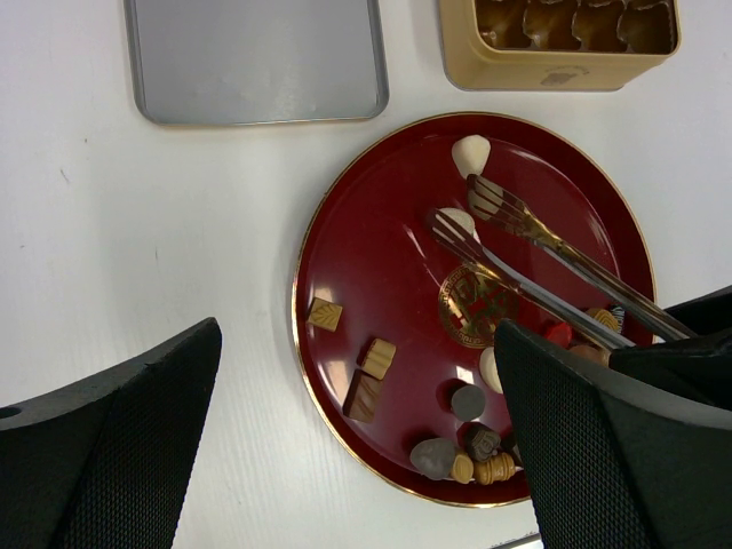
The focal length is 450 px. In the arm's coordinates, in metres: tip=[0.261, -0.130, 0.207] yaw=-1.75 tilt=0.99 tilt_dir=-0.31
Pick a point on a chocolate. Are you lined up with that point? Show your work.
Chocolate: pixel (482, 439)
Spot straight below the gripper: (308, 327)
Offset right in the image ≈ 0.131 m
Offset up in the image ≈ -0.085 m
Image right, in the arm's axes = (cos(yaw), sin(yaw)) = (cos(-1.75), sin(-1.75)) = (-0.178, -0.984)
Image up, in the arm's axes = (-sin(yaw), cos(yaw)) = (0.984, -0.178)
Move = offset right * image right + offset up * image up = 0.131 * (-0.178, -0.984) + (-0.085) * (0.984, -0.178) = (-0.107, -0.114) m
New position = tip + move = (0.261, -0.130) + (-0.107, -0.114) = (0.154, -0.244) m
Distance to move = sqrt((-0.107)^2 + (-0.114)^2) = 0.156 m
Lined up (within 0.02 m)? 0.156 >= 0.02, so no
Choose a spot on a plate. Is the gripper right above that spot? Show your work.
Plate: pixel (372, 260)
Spot straight below the gripper: (308, 327)
Offset right in the image ≈ 0.049 m
Offset up in the image ≈ 0.051 m
Image right, in the arm's axes = (cos(yaw), sin(yaw)) = (cos(-1.75), sin(-1.75)) = (-0.178, -0.984)
Image up, in the arm's axes = (-sin(yaw), cos(yaw)) = (0.984, -0.178)
Move = offset right * image right + offset up * image up = 0.049 * (-0.178, -0.984) + 0.051 * (0.984, -0.178) = (0.041, -0.057) m
New position = tip + move = (0.261, -0.130) + (0.041, -0.057) = (0.302, -0.187) m
Distance to move = sqrt(0.041^2 + (-0.057)^2) = 0.070 m
Lined up (within 0.02 m)? 0.070 >= 0.02, so no
